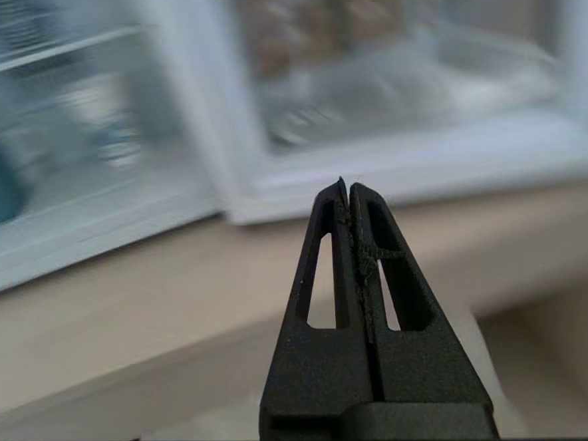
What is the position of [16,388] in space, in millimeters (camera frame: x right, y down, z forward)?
(-220, 133, 352)

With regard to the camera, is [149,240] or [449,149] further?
[149,240]

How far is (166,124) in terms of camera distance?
0.590 metres

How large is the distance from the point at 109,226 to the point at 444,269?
334mm

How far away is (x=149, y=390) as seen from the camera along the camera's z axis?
366mm

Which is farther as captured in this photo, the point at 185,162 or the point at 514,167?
the point at 185,162

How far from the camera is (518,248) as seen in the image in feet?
1.282

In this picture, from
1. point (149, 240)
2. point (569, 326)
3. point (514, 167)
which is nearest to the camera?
point (514, 167)

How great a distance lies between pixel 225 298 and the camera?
372 mm

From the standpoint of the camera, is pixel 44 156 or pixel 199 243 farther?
pixel 44 156

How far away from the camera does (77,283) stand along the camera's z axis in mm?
443

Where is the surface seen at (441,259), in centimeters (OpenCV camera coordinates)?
(12.8, 3.4, 36.9)

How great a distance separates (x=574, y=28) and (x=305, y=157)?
235mm

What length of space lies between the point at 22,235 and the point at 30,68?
0.232 m

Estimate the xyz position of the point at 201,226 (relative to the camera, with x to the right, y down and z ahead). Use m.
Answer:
(-0.099, 0.006, 0.469)

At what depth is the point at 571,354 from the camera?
2.253 ft

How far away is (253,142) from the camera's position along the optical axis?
39.3 centimetres

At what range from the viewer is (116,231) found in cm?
45.7

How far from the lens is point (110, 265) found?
45.4 cm

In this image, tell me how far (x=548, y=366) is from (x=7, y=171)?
2.864ft

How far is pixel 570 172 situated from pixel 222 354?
33.7 centimetres

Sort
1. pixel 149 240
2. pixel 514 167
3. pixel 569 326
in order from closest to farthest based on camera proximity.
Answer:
pixel 514 167
pixel 149 240
pixel 569 326

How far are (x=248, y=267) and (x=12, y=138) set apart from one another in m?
0.376
